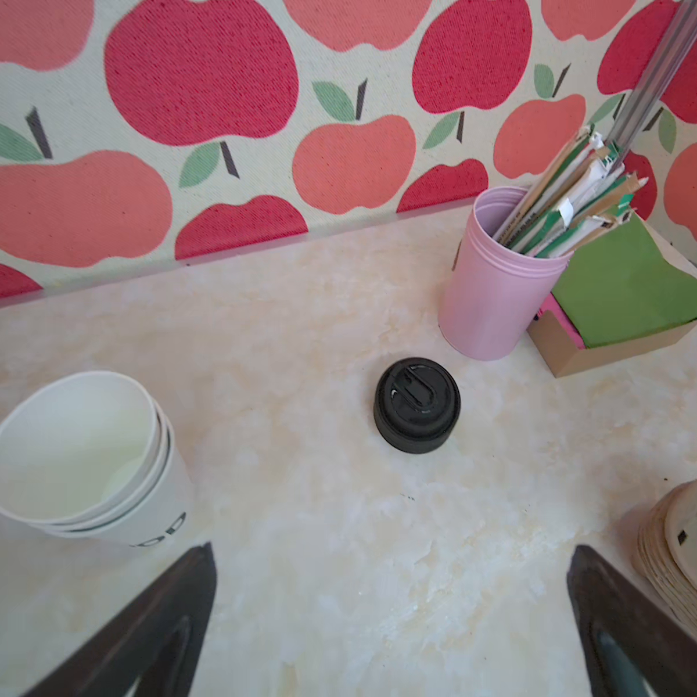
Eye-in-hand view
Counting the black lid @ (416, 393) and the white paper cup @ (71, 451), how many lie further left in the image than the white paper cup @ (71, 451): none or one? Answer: None.
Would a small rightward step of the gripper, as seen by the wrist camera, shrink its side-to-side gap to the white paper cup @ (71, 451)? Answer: No.
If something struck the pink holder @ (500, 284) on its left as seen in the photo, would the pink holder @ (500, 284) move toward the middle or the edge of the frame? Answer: The edge.
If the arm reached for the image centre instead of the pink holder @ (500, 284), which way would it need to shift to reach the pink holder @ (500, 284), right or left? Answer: Right.
